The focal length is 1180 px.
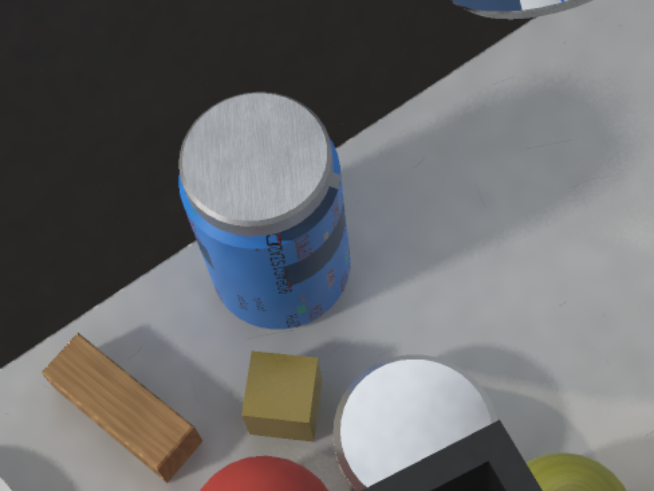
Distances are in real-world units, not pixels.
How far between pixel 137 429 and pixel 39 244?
49.6cm

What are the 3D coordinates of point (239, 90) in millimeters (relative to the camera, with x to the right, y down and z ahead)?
(-82, -144, 1087)

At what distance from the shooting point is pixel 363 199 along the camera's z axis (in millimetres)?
704

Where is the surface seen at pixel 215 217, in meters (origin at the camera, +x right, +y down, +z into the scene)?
(-0.053, -0.013, 0.556)

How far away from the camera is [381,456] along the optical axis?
1.974 ft

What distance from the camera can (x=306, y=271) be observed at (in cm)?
60.7

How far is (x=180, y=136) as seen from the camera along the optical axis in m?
1.084

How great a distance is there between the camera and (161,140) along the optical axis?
1070 mm

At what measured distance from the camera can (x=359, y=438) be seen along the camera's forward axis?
1.990 ft

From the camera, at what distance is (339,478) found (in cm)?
63.4

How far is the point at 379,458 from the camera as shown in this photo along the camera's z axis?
60.1 centimetres

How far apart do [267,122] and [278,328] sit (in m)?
0.139

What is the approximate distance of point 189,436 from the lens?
623 millimetres

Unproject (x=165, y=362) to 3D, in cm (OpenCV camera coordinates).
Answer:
(-9.2, 6.7, 66.8)
